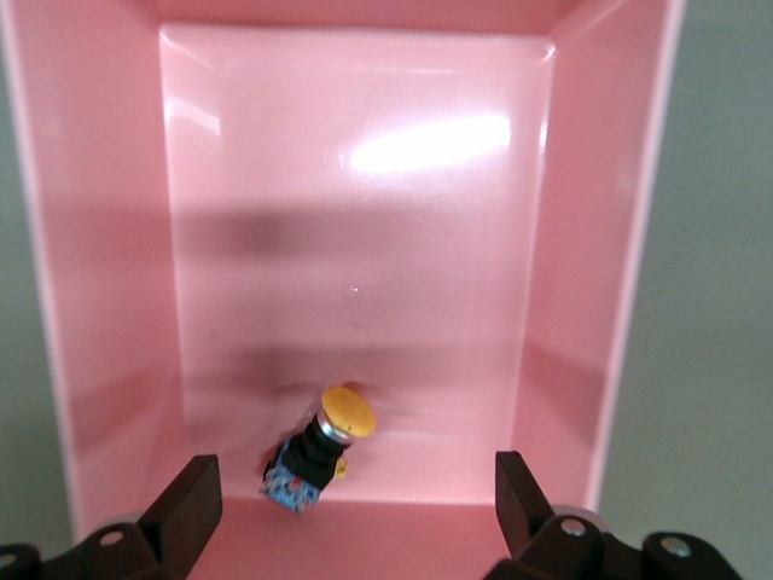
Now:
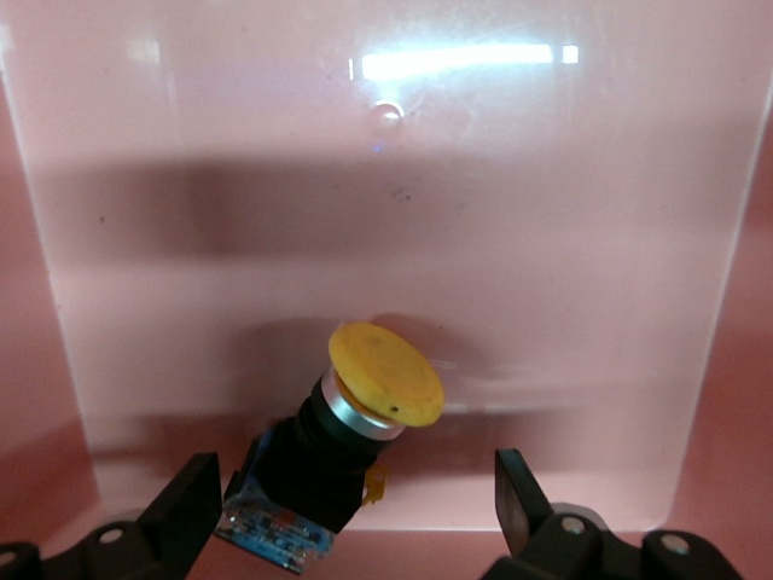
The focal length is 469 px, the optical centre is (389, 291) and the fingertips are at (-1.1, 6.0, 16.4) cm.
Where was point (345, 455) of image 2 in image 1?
[326, 451]
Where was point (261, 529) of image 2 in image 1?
[283, 489]
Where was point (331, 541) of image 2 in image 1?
[318, 496]
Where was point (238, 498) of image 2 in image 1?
[273, 471]
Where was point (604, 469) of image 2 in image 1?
[468, 469]
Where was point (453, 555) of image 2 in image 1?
[382, 514]
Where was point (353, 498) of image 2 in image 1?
[330, 473]
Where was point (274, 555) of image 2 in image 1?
[288, 504]
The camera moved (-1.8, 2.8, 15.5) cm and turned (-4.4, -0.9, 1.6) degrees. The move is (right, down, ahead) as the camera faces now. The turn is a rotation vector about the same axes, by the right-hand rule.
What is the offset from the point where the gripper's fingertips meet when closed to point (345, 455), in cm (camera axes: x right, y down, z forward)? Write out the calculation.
Match in image 1: (326, 451)
Lens distortion: small
Without the rotation = (326, 451) rotated by (4.4, 0.9, -1.6) degrees = (339, 413)
Disparity in y = 413 − 455 = -42 px
Pixels from centre = 413 − 291 = 122 px
Depth = (focal length × move down − pixels from centre × move ahead) ÷ disparity = (469 × 2.8 − 122 × 15.5) ÷ (-42) = (1313.2 − 1891) ÷ (-42) = -577.8 ÷ (-42) = 13.8 cm
Right of the camera = (x − centre x) × depth ÷ focal length = (345 − 389) × 13.8 ÷ 469 = -1.3 cm
Down from the camera = (y − centre y) × depth ÷ focal length = (455 − 291) × 13.8 ÷ 469 = 4.8 cm
Offset = (right, down, depth) − fingertips = (-1.3, 4.8, 13.8) − (-1.1, 6.0, 16.4) = (-0.2, -1.2, -2.6) cm
Between the fingers? maybe
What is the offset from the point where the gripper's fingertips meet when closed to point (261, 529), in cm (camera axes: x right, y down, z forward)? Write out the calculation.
Match in image 1: (283, 489)
Lens distortion: small
Without the rotation = (283, 489) rotated by (4.4, 0.9, -1.6) degrees = (299, 450)
Disparity in y = 450 − 529 = -79 px
Pixels from centre = 450 − 291 = 159 px
Depth = (focal length × move down − pixels from centre × move ahead) ÷ disparity = (469 × 2.8 − 159 × 15.5) ÷ (-79) = (1313.2 − 2464.5) ÷ (-79) = -1151.3 ÷ (-79) = 14.6 cm
Right of the camera = (x − centre x) × depth ÷ focal length = (261 − 389) × 14.6 ÷ 469 = -4.0 cm
Down from the camera = (y − centre y) × depth ÷ focal length = (529 − 291) × 14.6 ÷ 469 = 7.4 cm
Offset = (right, down, depth) − fingertips = (-4.0, 7.4, 14.6) − (-1.1, 6.0, 16.4) = (-2.9, 1.4, -1.8) cm
Between the fingers? maybe
